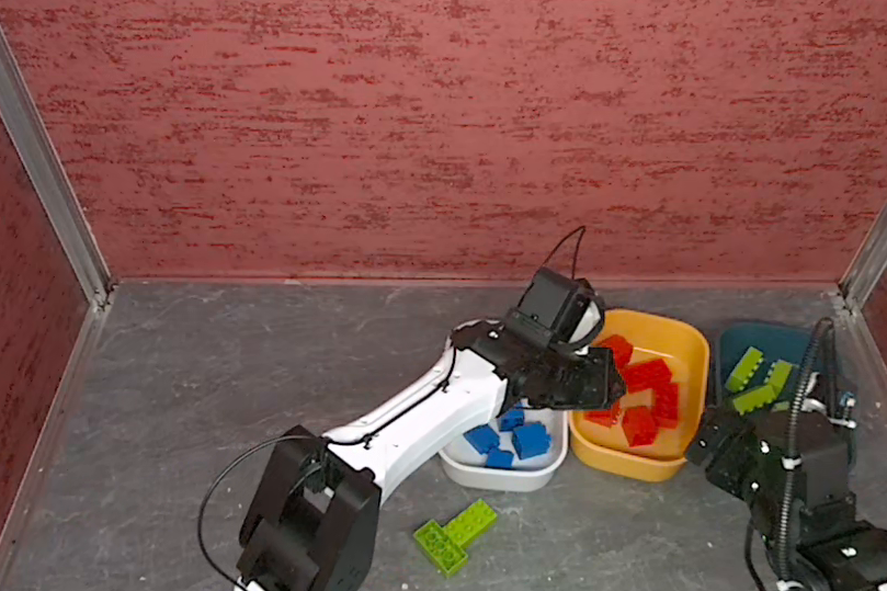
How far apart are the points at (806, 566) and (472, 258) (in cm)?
74.4
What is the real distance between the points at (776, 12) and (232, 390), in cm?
84.0
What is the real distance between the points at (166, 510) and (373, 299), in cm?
44.0
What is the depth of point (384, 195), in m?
1.140
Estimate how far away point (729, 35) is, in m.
0.953
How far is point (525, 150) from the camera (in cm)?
107.8
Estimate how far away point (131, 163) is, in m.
1.106
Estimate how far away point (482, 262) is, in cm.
123.7
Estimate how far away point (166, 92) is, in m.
1.017
